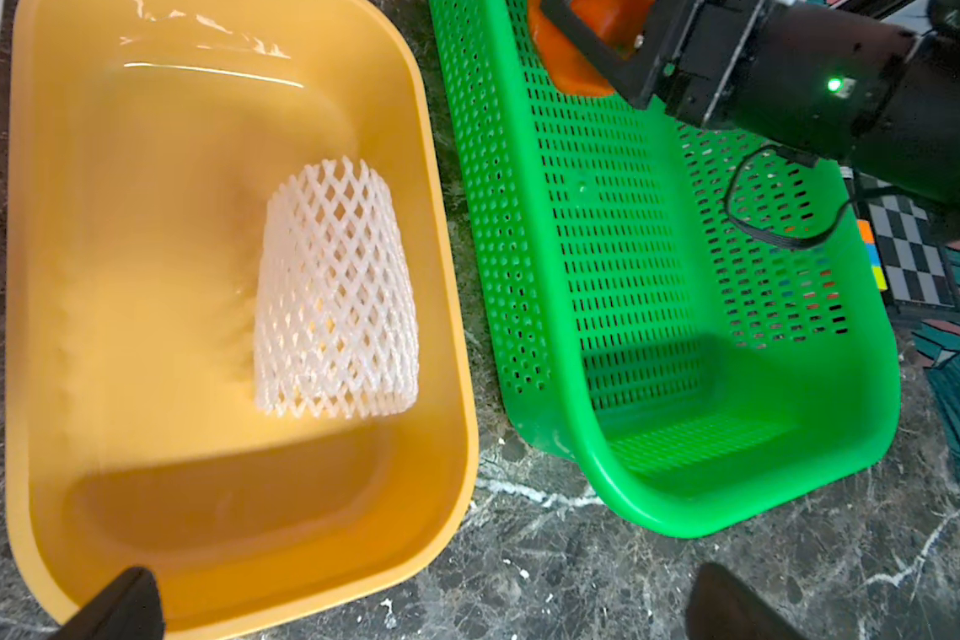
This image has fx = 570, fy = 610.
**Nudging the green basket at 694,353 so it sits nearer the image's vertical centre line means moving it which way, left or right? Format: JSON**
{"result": "left"}

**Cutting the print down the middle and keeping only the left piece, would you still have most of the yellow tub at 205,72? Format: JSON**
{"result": "yes"}

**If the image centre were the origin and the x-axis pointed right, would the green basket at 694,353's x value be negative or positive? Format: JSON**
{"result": "positive"}

